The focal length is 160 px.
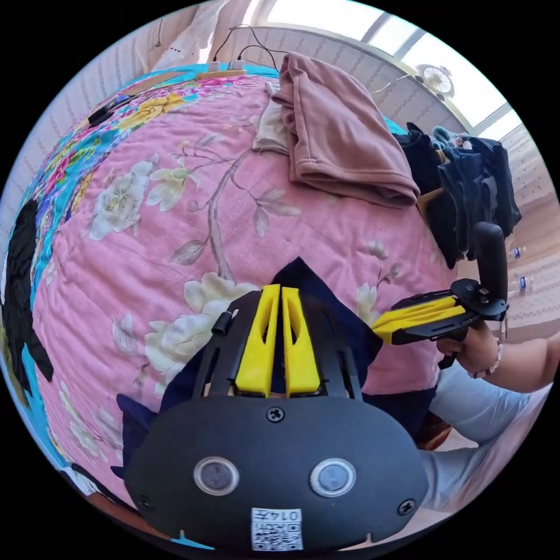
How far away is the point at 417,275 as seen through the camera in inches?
10.65

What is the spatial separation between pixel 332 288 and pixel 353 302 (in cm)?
3.9

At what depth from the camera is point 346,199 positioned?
0.263 m

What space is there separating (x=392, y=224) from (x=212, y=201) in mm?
327

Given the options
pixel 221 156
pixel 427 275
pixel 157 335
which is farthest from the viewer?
pixel 427 275

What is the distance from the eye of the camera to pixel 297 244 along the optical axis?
22.5 cm

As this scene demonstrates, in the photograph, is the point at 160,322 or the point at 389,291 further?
the point at 389,291

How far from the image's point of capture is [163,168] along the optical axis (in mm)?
183

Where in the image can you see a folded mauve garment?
(338, 134)

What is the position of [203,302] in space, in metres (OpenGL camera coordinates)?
(-0.098, -0.021, -0.186)

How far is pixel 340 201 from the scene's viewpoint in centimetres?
26.0

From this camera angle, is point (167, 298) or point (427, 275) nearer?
point (167, 298)

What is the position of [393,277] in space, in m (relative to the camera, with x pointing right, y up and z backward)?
(0.195, 0.014, -0.250)

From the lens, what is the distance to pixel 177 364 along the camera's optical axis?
16.7cm

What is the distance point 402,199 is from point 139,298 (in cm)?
50.1

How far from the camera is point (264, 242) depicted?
0.213 m

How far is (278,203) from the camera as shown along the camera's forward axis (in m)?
0.226

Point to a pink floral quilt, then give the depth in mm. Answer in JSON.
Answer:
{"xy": [326, 233], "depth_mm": 241}

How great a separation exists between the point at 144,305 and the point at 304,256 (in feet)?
0.736
